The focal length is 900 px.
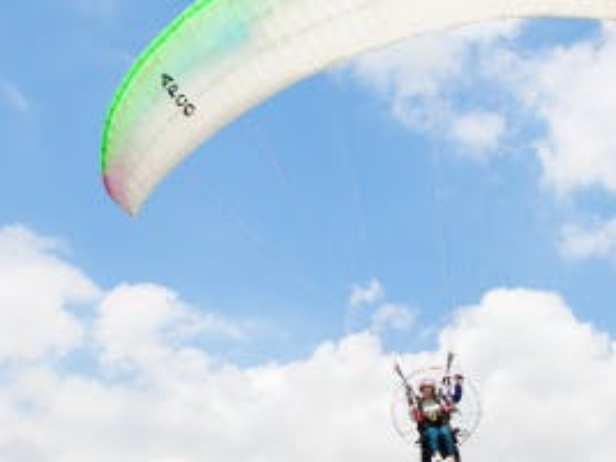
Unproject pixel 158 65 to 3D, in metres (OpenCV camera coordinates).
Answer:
(-2.42, -2.71, 15.53)

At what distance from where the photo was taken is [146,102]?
632 inches

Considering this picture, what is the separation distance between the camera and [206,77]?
51.1ft

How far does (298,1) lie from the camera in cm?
1460

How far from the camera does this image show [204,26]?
1493cm

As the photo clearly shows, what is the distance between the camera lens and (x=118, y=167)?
1716 centimetres

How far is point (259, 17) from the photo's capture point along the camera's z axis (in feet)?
48.5

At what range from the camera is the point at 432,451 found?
16.1m

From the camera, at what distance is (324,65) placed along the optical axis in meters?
15.6

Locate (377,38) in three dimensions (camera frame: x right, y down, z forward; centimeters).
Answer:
(118, -320, 1518)

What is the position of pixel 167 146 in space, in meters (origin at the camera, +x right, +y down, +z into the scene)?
(-2.47, -1.50, 16.75)

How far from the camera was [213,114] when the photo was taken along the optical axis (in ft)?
53.2
